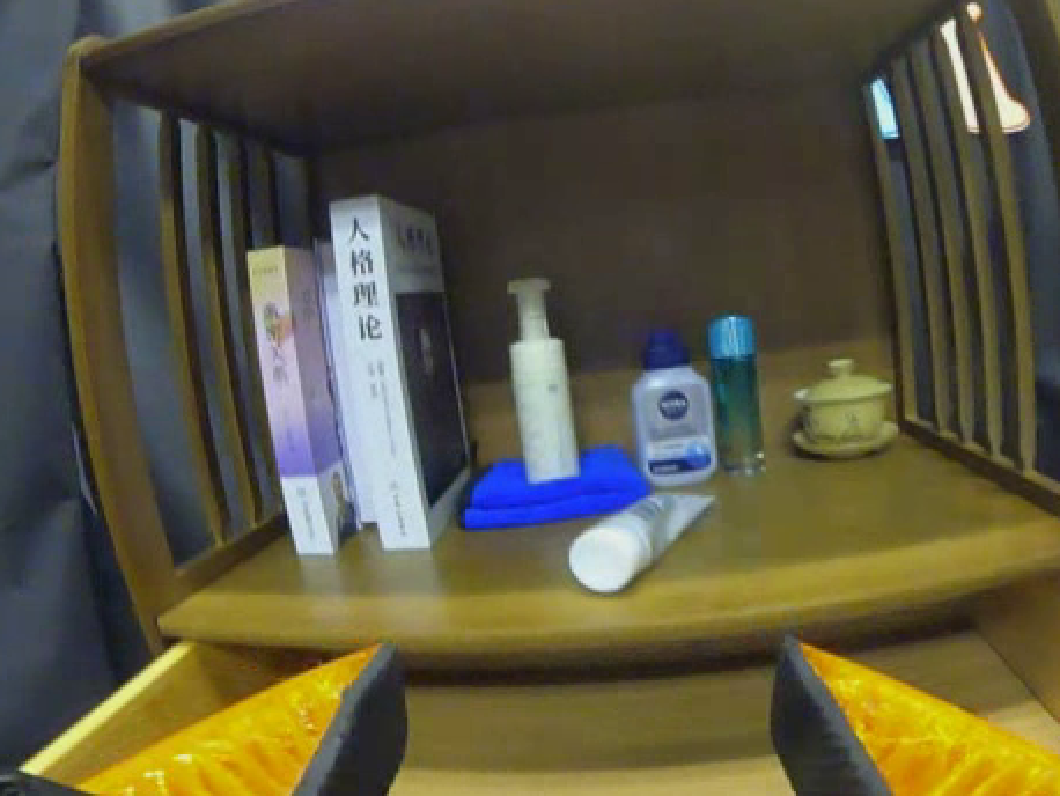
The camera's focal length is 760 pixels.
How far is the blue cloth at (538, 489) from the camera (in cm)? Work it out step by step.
Actual size ≈ 12.6 cm
Opposite edges: (470, 499), (642, 476)
Size in the image = sqrt((642 - 470)^2 + (499 - 476)^2) = 174 px
Distance from the camera = focal length * actual size / size in the image = 760 * 12.6 / 174 = 55.0 cm
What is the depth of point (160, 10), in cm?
101.6
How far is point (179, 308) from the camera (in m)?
0.462
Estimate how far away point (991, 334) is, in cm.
46.2
